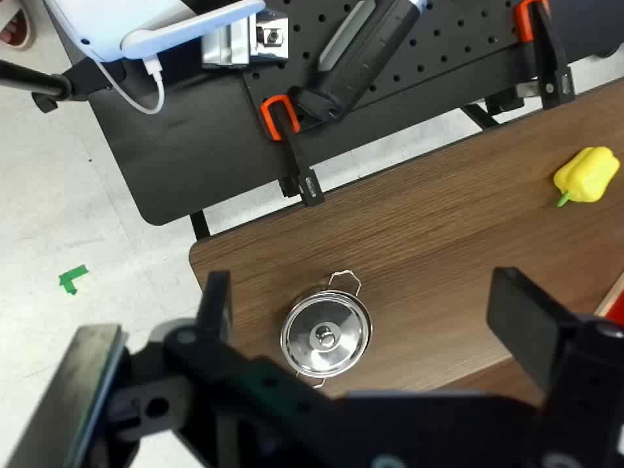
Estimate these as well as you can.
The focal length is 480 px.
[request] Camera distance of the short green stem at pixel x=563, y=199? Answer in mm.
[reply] About 581 mm.
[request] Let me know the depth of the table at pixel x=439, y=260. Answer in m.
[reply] About 0.571 m.
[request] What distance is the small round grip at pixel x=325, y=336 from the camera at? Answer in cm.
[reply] About 53.7 cm.
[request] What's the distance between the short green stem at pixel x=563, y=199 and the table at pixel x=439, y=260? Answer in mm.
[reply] About 163 mm.
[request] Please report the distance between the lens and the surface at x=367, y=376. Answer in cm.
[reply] About 58.7 cm.
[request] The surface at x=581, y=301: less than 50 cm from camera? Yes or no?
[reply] No.
